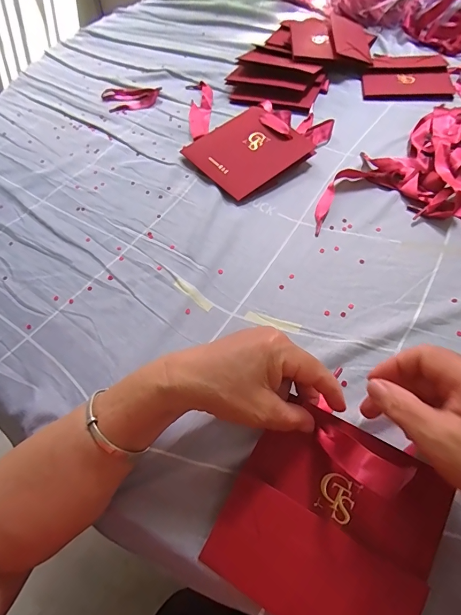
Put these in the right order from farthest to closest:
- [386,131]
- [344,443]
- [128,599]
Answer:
[128,599] > [386,131] > [344,443]

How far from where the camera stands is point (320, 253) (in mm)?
422

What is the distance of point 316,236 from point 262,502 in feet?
0.981

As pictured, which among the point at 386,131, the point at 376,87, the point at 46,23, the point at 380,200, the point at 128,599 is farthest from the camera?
the point at 46,23

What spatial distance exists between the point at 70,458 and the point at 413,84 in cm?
74.5

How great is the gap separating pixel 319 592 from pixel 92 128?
694 mm

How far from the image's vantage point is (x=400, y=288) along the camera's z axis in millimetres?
388

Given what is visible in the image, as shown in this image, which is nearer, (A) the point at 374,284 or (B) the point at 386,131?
(A) the point at 374,284

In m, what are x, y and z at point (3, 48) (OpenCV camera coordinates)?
(-0.846, -0.966, 1.352)

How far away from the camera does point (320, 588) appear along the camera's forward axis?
237 mm

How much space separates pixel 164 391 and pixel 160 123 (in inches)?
20.43

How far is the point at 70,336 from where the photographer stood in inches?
15.02

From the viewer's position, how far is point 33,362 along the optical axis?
0.364 meters

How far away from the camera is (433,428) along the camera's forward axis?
0.206m

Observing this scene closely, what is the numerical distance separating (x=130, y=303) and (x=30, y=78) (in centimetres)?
62.7

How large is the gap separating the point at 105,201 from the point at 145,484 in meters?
0.371

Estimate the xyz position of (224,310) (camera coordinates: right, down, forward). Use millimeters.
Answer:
(-6, 3, 388)

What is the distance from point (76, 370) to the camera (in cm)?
35.8

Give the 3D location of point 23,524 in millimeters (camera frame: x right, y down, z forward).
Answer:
(-143, 151, 251)

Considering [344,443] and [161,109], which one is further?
[161,109]

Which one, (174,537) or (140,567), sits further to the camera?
(140,567)

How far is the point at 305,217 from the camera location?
45.7cm

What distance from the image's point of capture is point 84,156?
573mm
